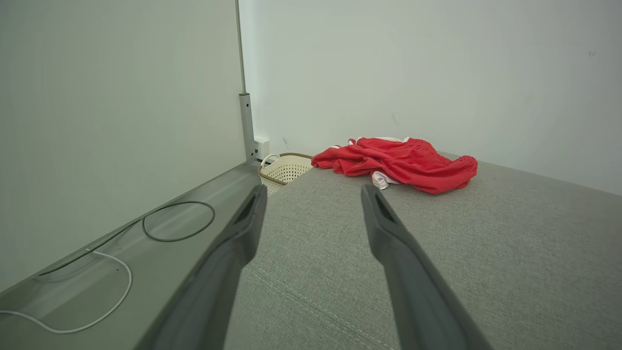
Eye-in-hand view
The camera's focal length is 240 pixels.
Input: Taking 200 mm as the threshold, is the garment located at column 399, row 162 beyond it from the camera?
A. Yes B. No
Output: A. Yes
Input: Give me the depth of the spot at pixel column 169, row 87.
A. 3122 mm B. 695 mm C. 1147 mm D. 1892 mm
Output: B. 695 mm
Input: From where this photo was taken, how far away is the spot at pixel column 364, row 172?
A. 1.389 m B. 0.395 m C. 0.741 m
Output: B. 0.395 m
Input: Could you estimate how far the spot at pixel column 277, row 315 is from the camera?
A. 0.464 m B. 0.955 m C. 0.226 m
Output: C. 0.226 m
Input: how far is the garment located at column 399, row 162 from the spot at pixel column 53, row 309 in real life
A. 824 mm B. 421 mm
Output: A. 824 mm
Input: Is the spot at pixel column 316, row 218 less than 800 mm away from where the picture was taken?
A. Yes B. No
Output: A. Yes
